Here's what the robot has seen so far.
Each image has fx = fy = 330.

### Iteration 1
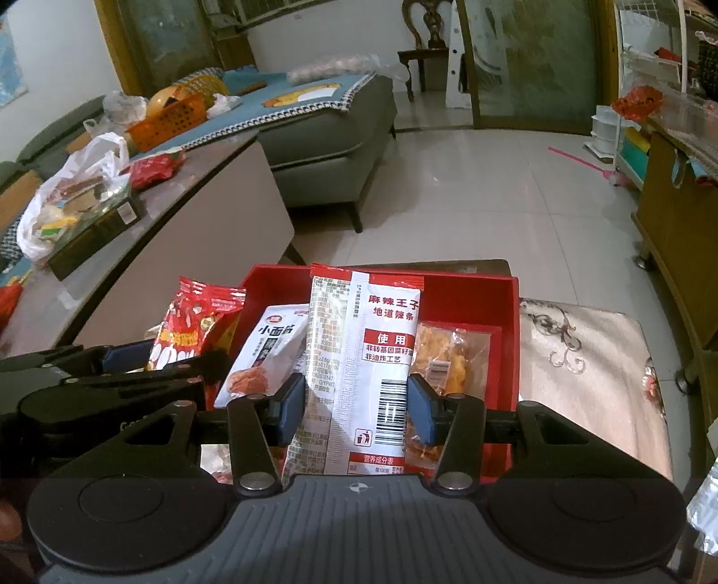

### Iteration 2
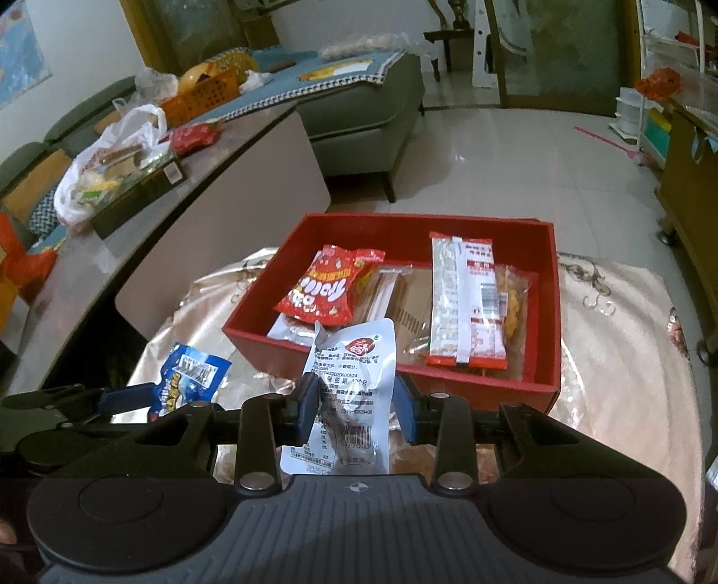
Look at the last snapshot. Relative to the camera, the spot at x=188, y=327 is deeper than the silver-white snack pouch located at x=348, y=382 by 249 millimetres.
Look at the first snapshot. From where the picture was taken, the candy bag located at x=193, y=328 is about 191 millimetres away.
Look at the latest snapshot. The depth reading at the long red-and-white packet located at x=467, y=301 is 251 millimetres.
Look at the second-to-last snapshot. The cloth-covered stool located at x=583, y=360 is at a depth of 266 millimetres.
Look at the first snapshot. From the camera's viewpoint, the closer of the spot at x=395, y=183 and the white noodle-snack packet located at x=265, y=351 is the white noodle-snack packet located at x=265, y=351.
